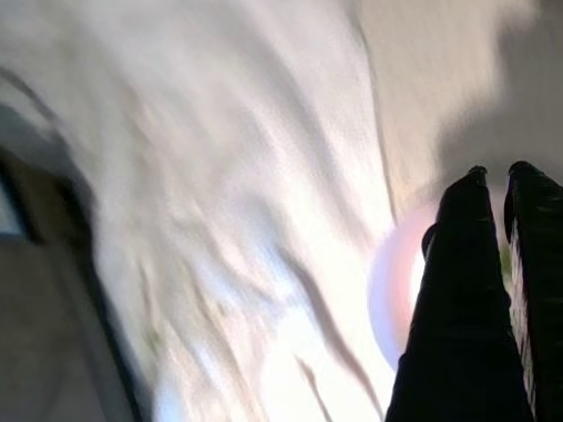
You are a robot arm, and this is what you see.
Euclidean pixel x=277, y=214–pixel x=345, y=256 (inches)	2
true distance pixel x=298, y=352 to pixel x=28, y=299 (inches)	6
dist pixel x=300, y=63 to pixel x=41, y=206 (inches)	7
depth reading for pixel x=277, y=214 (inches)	16
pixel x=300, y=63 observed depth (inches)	16
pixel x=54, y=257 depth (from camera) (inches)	17
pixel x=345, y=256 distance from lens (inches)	16
